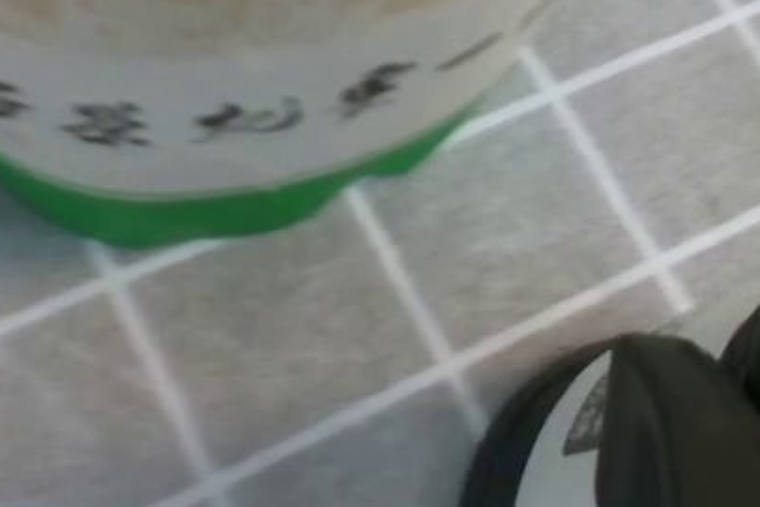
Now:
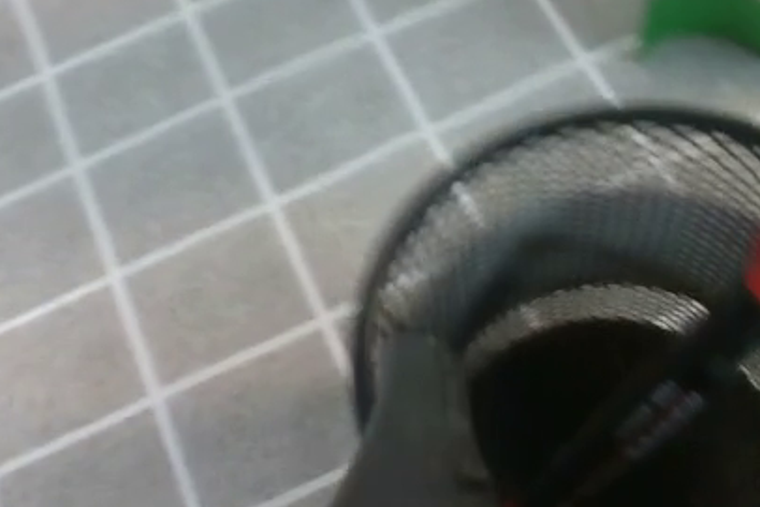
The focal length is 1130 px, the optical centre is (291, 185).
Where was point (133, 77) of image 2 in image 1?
out of view
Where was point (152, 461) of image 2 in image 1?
out of view
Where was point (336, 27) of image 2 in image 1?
out of view
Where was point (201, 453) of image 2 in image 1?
out of view
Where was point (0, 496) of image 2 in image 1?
out of view
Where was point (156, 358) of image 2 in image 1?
out of view
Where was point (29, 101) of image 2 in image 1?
out of view
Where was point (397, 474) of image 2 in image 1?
on the gripper
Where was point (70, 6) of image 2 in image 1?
out of view
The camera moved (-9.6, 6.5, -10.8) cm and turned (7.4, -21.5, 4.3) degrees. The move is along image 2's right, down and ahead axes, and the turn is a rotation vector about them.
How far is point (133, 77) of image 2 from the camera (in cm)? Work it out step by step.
Match in image 1: out of view, so can't triangulate
Estimated depth ≈ 34.9 cm
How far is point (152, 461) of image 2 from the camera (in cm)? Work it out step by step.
Match in image 1: out of view, so can't triangulate
Estimated depth ≈ 28.8 cm
